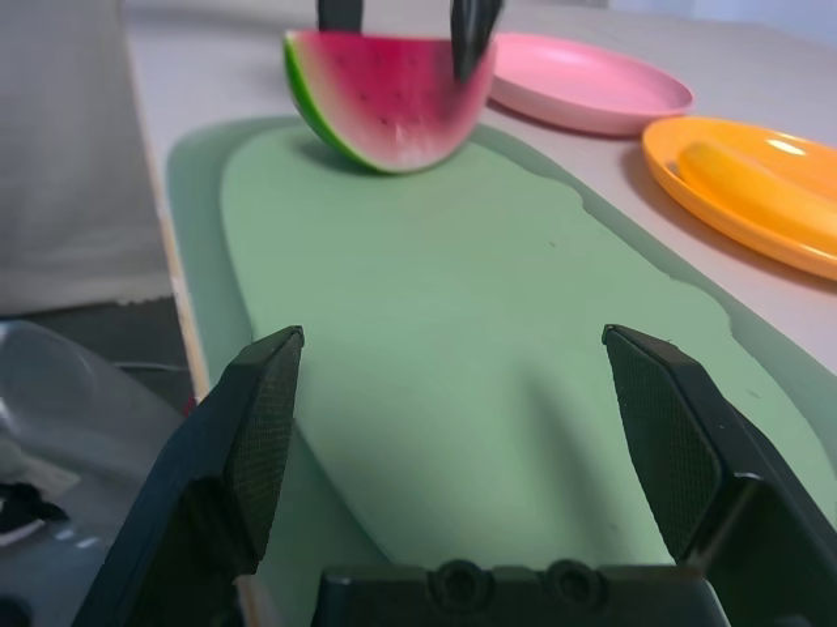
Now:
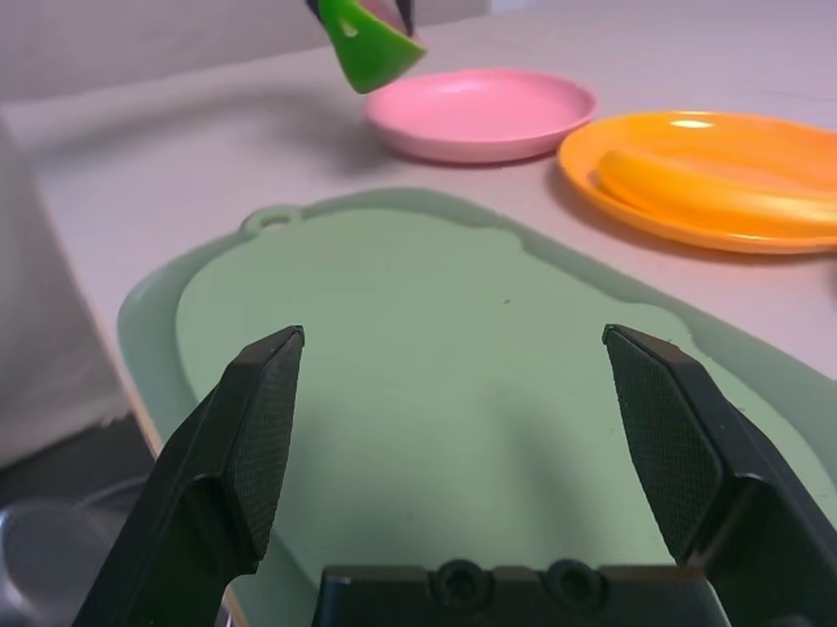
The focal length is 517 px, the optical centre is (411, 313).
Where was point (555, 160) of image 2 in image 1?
[637, 141]
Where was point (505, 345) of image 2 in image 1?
[544, 282]
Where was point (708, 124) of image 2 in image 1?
[801, 152]
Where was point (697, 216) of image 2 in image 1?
[768, 221]
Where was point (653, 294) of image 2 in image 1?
[701, 280]
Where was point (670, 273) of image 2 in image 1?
[724, 267]
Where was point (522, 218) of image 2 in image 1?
[590, 183]
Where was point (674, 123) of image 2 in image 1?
[768, 141]
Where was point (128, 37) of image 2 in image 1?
out of view
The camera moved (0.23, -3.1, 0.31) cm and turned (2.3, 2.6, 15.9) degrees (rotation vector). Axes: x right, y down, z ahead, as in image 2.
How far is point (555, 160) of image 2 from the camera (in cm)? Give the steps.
Match in image 1: (637, 141)
Lens distortion: small
Corrected for the turn = (637, 141) rotated by (-2.3, -2.6, -15.9) degrees = (556, 116)
Shift in y = 116 - 160 = -44 px
Pixels from centre = 116 - 313 = -197 px
Depth = (focal length × move down - pixels from centre × move ahead) / shift = (517 × (-3.1) - (-197) × 0.31) / (-44) = (-1602.7 - (-61.07)) / (-44) = -1541.63 / (-44) = 35.0 cm
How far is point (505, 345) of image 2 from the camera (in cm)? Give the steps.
Match in image 1: (544, 282)
Lens distortion: small
Corrected for the turn = (544, 282) rotated by (-2.3, -2.6, -15.9) degrees = (509, 271)
Shift in y = 271 - 345 = -74 px
Pixels from centre = 271 - 313 = -42 px
Depth = (focal length × move down - pixels from centre × move ahead) / shift = (517 × (-3.1) - (-42) × 0.31) / (-74) = (-1602.7 - (-13.02)) / (-74) = -1589.68 / (-74) = 21.5 cm
